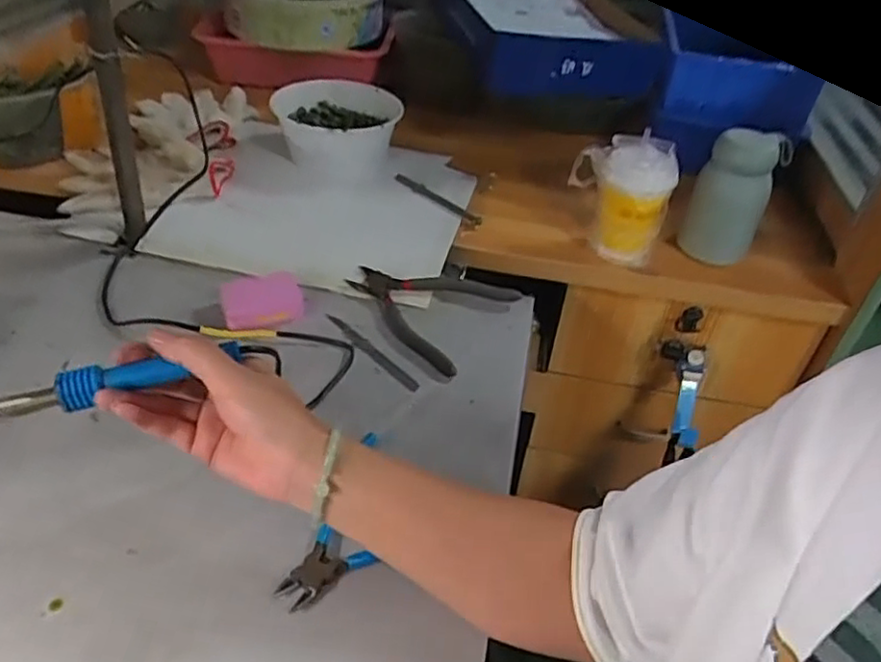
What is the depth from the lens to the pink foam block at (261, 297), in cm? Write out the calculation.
Opposite edges: (221, 306), (303, 295)
Actual size across the view ≈ 8.3 cm
Size in pixels = √((303 - 221)² + (306 - 295)²) = 83 px
Focal length ≈ 670 px
Depth = focal length · actual size / size in pixels = 670 · 8.3 / 83 = 67.0 cm
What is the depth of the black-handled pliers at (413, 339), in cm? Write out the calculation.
Opposite edges: (345, 280), (455, 373)
Actual size across the view ≈ 14.8 cm
Size in pixels = √((455 - 345)² + (373 - 280)²) = 144 px
Depth = focal length · actual size / size in pixels = 670 · 14.8 / 144 = 68.9 cm
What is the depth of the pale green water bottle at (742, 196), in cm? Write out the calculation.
Opposite edges: (760, 130), (699, 261)
Actual size across the view ≈ 15.9 cm
Size in pixels = √((760 - 699)² + (261 - 130)²) = 145 px
Depth = focal length · actual size / size in pixels = 670 · 15.9 / 145 = 73.5 cm
